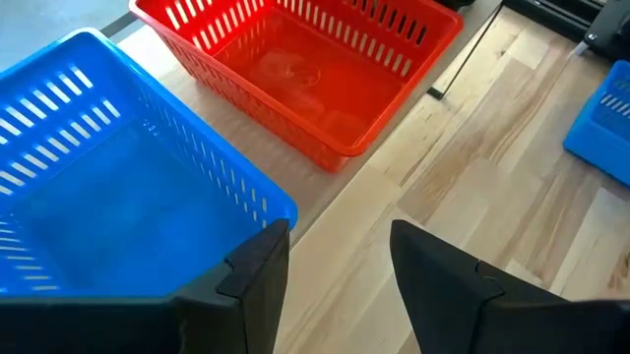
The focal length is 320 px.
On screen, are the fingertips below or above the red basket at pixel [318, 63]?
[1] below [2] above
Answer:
[1] below
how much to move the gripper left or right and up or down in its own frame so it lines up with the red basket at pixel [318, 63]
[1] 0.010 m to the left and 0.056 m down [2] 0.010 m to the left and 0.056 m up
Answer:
[2] 0.010 m to the left and 0.056 m up
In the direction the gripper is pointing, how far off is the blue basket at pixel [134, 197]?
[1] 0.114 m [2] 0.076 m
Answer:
[2] 0.076 m
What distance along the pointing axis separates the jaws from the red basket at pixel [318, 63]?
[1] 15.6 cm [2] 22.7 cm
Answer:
[1] 15.6 cm
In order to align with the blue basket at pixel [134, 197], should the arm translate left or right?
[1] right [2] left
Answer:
[2] left
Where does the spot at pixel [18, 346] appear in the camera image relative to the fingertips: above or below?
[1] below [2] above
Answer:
[1] below
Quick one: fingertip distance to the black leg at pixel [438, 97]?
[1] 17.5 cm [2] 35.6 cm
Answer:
[2] 35.6 cm
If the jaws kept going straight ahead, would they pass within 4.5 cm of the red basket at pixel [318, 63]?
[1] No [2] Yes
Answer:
[1] No
